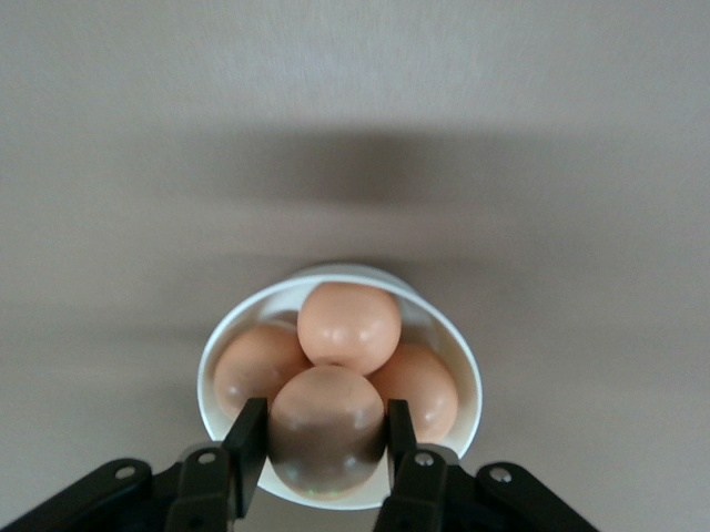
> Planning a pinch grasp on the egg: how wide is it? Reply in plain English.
3.8 centimetres
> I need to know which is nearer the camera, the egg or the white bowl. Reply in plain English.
The egg is nearer.
